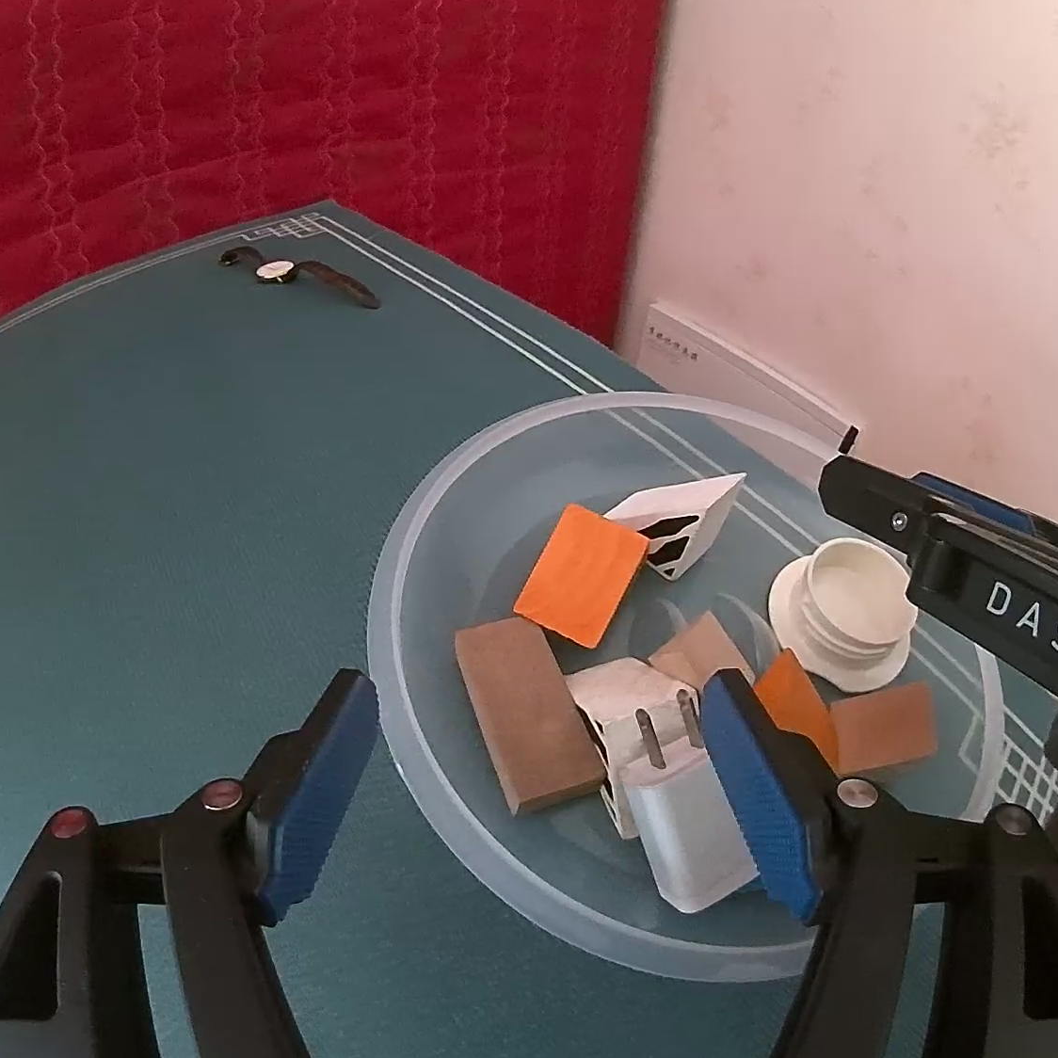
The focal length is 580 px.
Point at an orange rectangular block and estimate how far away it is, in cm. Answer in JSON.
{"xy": [589, 561], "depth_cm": 18.6}
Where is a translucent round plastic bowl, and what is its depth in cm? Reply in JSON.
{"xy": [464, 544], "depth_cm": 20.1}
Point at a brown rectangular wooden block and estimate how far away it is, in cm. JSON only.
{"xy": [542, 752], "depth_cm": 15.3}
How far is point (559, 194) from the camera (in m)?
0.72
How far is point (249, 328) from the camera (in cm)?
32.9
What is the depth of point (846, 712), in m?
0.18
